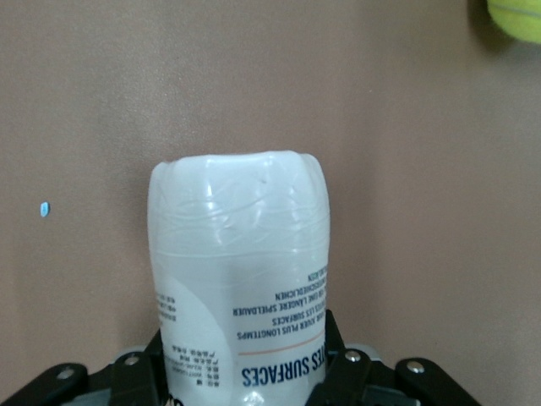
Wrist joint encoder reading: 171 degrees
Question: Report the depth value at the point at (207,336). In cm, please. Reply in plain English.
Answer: Somewhere near 10.5 centimeters.

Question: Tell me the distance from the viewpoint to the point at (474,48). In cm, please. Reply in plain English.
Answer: 18.3 centimeters.

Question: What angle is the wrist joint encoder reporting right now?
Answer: The wrist joint encoder reads 171 degrees.

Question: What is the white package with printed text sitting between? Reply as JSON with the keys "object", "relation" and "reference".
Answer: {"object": "white package with printed text", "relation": "between", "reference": "black gripper jaws"}

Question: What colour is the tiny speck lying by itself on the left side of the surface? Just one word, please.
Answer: Blue

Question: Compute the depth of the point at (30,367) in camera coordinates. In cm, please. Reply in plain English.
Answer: Maybe 16.5 centimeters.

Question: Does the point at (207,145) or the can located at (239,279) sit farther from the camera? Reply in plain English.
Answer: It would be the point at (207,145).

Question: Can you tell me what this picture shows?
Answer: A white plastic-wrapped package with upside-down printed text is between the black jaws of a gripper, above a plain brownish surface with a fuzzy ball in one corner and a tiny blue speck.

